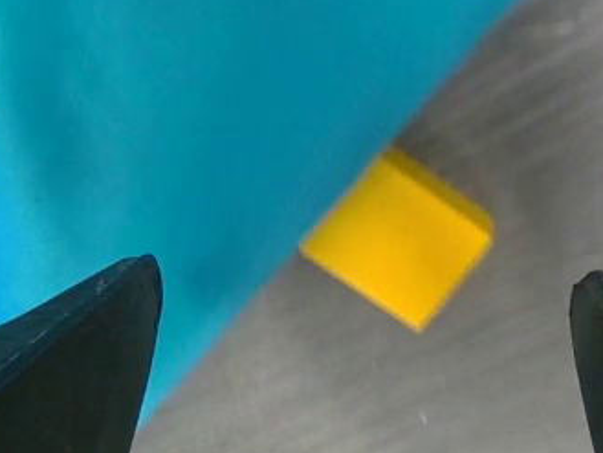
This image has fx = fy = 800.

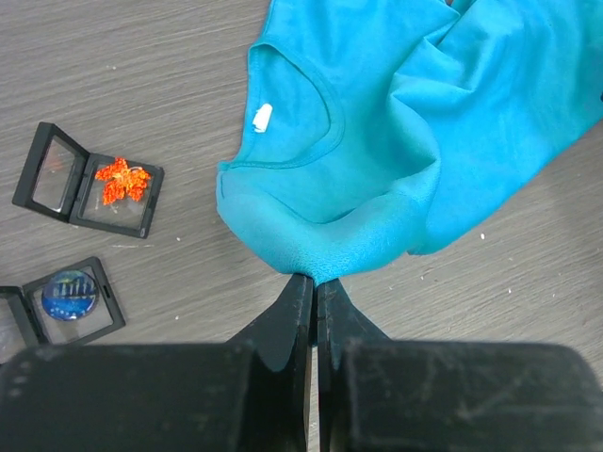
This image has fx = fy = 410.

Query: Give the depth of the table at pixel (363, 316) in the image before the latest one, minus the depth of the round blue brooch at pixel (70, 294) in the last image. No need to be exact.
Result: -17 cm.
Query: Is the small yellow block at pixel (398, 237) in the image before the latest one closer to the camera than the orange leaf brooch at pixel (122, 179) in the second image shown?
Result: Yes.
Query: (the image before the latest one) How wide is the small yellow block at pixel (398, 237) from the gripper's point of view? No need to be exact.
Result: 3 cm.
